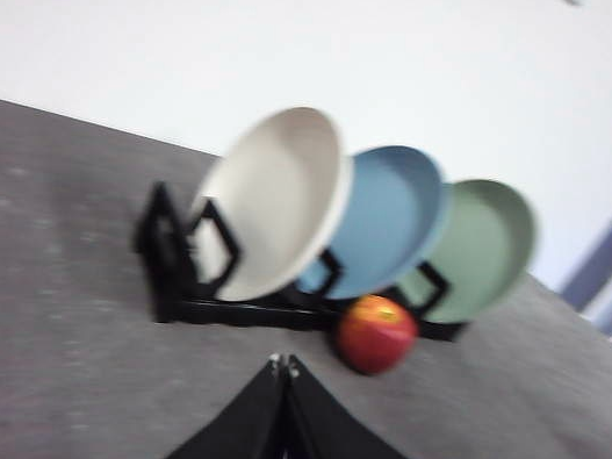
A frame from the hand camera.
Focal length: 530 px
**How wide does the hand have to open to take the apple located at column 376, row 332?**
8 cm.

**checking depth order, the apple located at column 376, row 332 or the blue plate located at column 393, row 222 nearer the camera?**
The apple.

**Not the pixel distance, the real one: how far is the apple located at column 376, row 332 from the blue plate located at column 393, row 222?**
14 cm.

